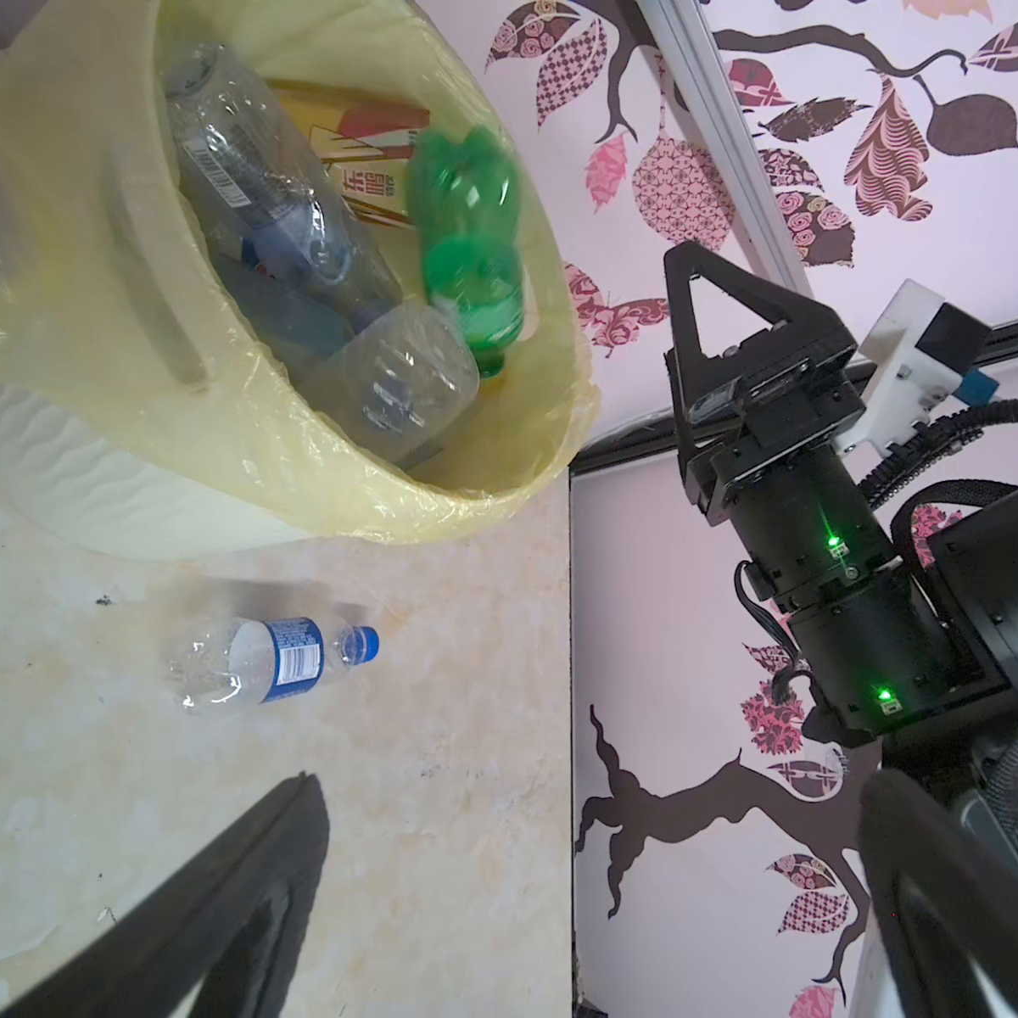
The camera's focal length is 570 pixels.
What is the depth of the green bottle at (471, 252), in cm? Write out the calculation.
Actual span ≈ 5.7 cm
Edges: (423, 256), (516, 250)
Span in pixels = √((516 − 423)² + (256 − 250)²) = 93 px
Distance from the camera = focal length × actual span / span in pixels = 570 × 5.7 / 93 = 34.9 cm
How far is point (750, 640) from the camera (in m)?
0.773
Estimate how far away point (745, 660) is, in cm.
76.9
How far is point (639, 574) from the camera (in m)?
0.890
